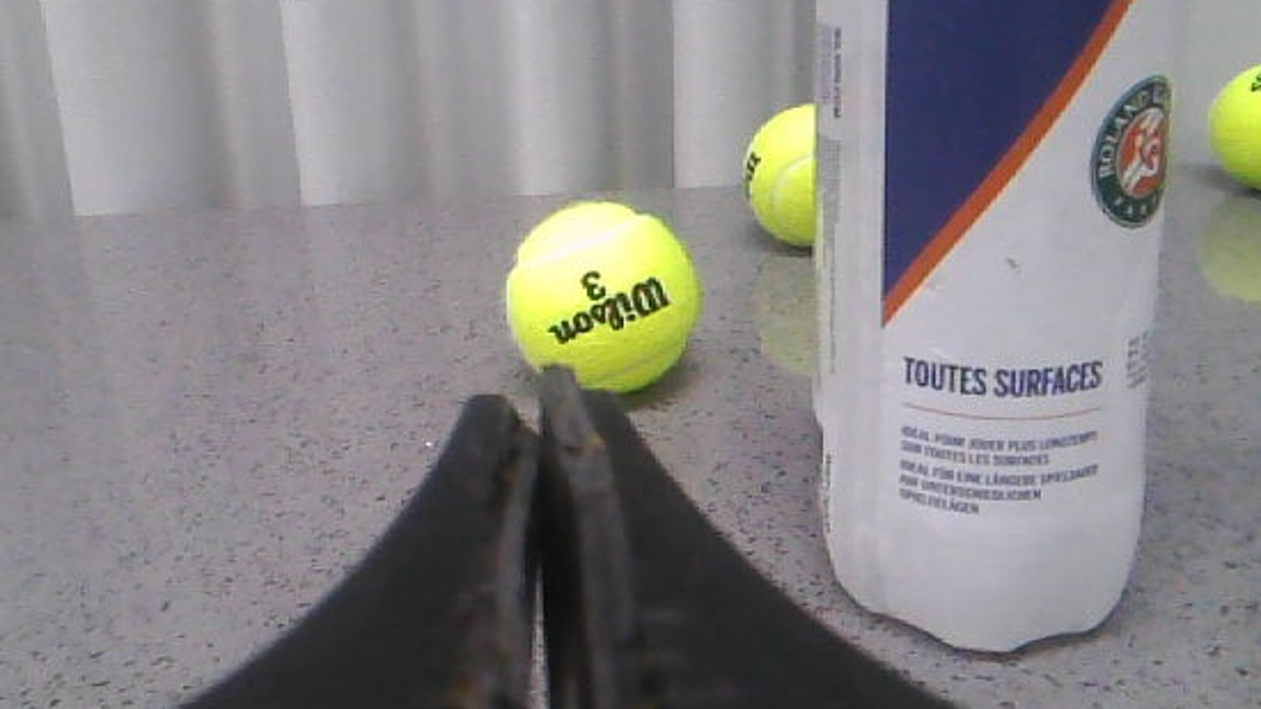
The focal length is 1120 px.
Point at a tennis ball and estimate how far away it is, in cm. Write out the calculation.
Position in the image: (601, 283)
Endpoints: (516, 262), (692, 328)
Size in pixels = sqrt((692 - 516)**2 + (328 - 262)**2) = 188 px
Actual size ~ 6.5 cm
Distance = focal length * actual size / size in pixels = 1120 * 6.5 / 188 = 38.7 cm
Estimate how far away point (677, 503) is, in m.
0.093
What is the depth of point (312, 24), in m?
0.665
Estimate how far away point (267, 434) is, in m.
0.395
